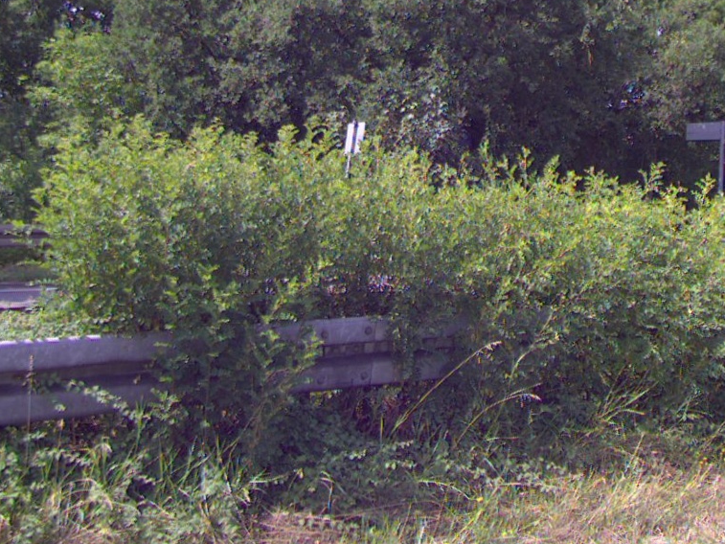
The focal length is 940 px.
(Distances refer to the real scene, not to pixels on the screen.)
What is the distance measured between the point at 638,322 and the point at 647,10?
91.5 feet

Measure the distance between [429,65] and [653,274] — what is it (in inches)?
676

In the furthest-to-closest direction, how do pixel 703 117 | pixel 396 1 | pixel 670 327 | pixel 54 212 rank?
pixel 703 117
pixel 396 1
pixel 670 327
pixel 54 212

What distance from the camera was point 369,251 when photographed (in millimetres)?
4238

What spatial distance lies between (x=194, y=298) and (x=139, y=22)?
75.1 ft

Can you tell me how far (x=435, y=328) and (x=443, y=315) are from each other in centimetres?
17

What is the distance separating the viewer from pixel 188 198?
3.60m

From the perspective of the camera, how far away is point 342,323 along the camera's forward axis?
411 cm

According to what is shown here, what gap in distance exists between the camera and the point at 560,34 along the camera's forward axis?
21.6 metres

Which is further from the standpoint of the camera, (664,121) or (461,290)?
(664,121)

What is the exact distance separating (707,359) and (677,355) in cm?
21

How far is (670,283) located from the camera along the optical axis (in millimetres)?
4419

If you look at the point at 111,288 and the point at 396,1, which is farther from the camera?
the point at 396,1

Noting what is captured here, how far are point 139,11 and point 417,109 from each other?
9416 mm

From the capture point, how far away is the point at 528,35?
80.0 ft

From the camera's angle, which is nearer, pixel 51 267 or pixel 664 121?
pixel 51 267

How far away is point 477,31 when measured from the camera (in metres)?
21.5

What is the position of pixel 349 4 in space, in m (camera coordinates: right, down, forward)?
(-0.34, -6.39, 23.03)

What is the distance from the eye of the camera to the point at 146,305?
3.49 meters

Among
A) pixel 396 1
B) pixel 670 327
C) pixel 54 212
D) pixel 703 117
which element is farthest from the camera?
pixel 703 117

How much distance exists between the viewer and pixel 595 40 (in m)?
22.0

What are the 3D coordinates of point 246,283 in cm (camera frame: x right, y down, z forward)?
(-48, 4, 390)

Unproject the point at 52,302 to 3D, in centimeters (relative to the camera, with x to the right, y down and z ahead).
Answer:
(-123, 11, 374)
